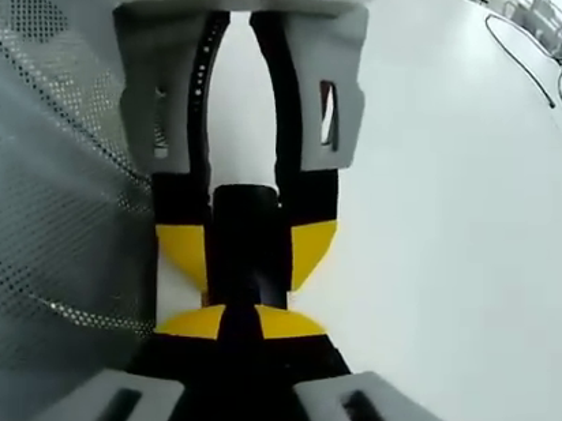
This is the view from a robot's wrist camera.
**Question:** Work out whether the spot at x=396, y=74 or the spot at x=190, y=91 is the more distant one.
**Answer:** the spot at x=396, y=74

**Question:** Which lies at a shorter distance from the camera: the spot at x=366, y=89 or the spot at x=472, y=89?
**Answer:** the spot at x=366, y=89

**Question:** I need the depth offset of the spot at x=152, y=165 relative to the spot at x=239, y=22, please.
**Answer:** -175 mm

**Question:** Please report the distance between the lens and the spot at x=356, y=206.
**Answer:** 184 mm

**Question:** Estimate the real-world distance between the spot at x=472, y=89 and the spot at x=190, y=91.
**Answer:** 351 mm

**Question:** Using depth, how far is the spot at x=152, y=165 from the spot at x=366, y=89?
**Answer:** 212 mm

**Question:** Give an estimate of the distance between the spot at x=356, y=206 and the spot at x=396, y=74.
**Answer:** 175 mm

